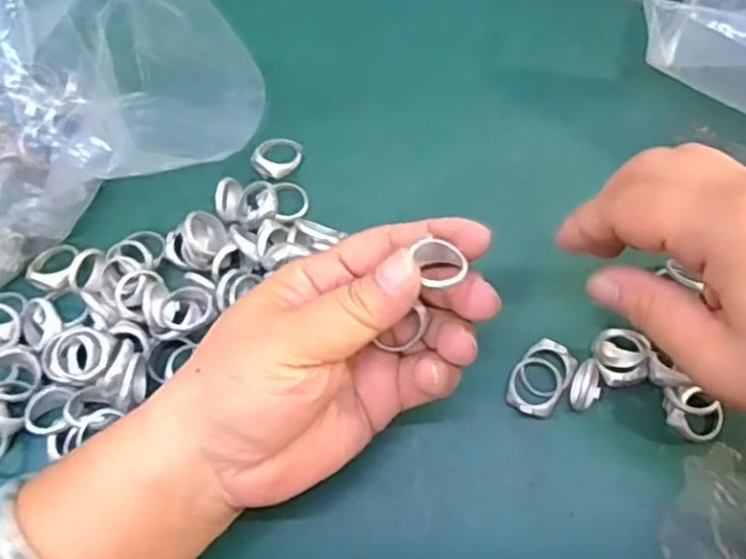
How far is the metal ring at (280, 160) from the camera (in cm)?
34.4
